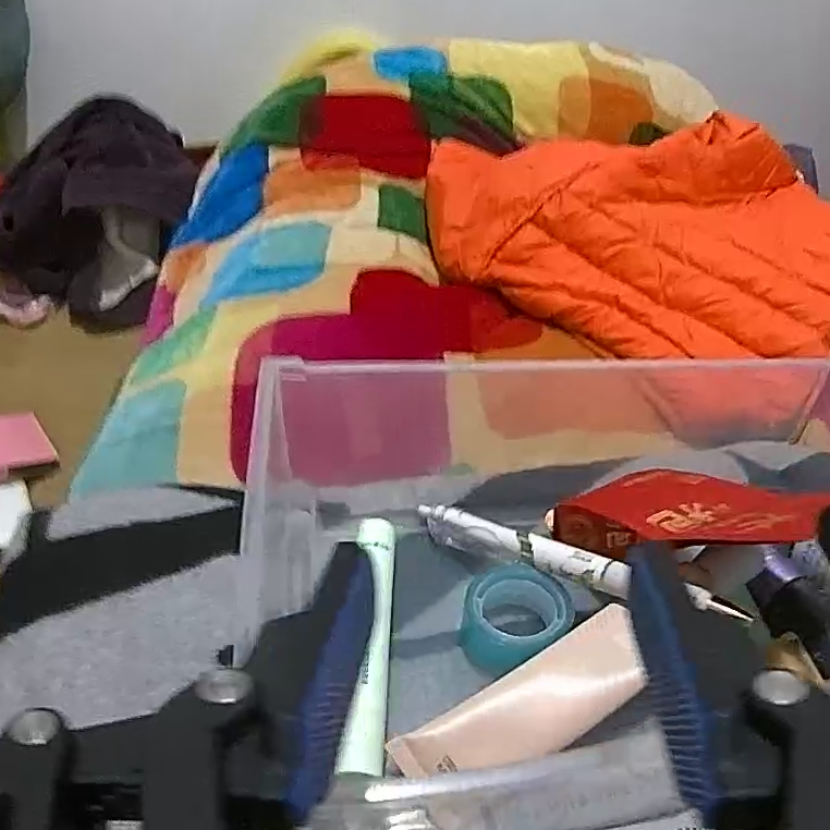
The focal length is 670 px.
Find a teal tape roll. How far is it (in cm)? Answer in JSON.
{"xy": [516, 613], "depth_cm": 22.7}
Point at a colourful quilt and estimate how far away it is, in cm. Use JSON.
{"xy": [331, 253], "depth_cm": 61.3}
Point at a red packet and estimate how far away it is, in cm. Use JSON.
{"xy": [680, 521], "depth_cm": 22.2}
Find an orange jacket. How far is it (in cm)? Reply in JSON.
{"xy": [658, 242], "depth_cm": 57.3}
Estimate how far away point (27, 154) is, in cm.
74.8
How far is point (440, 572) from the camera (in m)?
0.258
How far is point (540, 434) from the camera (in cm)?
27.4
